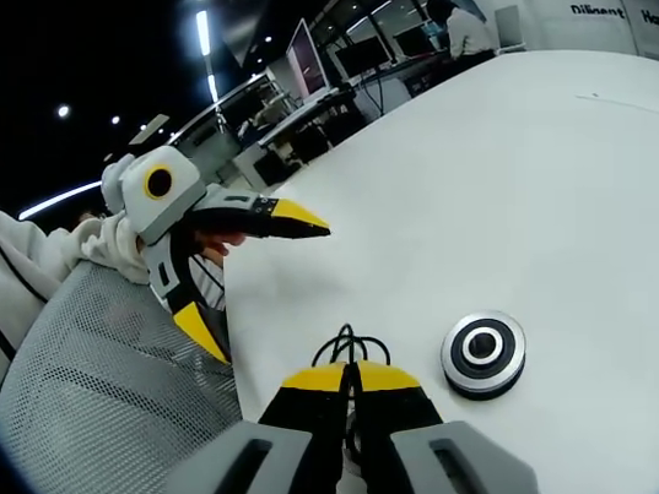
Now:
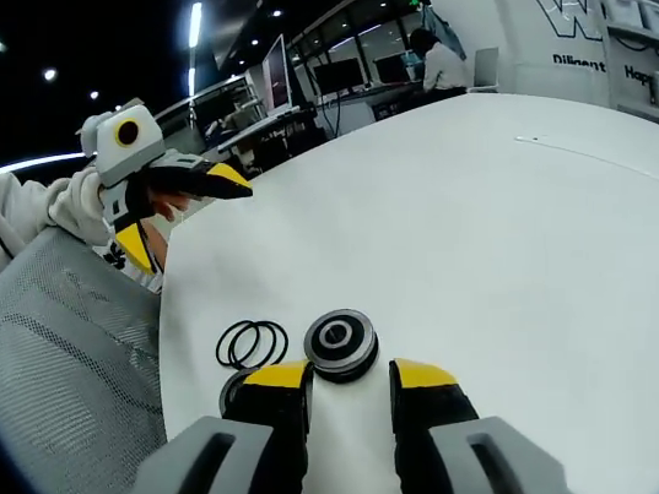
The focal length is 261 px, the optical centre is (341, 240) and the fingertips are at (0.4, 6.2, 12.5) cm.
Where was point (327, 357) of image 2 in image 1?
[469, 371]
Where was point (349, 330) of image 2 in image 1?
[499, 340]
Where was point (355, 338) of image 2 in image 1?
[504, 347]
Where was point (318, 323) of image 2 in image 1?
[451, 332]
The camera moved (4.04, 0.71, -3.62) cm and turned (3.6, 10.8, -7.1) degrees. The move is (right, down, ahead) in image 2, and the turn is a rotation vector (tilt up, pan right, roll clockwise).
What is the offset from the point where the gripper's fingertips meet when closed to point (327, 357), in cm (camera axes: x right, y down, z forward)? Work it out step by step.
Same point in image 1: (469, 371)
Lens distortion: too large to triangulate
Depth ≈ 13.2 cm
Right of the camera ≈ -0.8 cm
Down from the camera ≈ 6.4 cm
Offset = (right, down, depth) - fingertips = (-0.8, 6.4, 13.2) - (0.4, 6.2, 12.5) = (-1.2, 0.2, 0.7) cm
Between the fingers? maybe
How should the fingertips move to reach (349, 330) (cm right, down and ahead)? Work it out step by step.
Same point in image 1: (499, 340)
Lens distortion: too large to triangulate
Depth ≈ 14.0 cm
Right of the camera ≈ 0.4 cm
Down from the camera ≈ 5.0 cm
Offset = (right, down, depth) - fingertips = (0.4, 5.0, 14.0) - (0.4, 6.2, 12.5) = (0.0, -1.2, 1.5) cm
Between the fingers? maybe
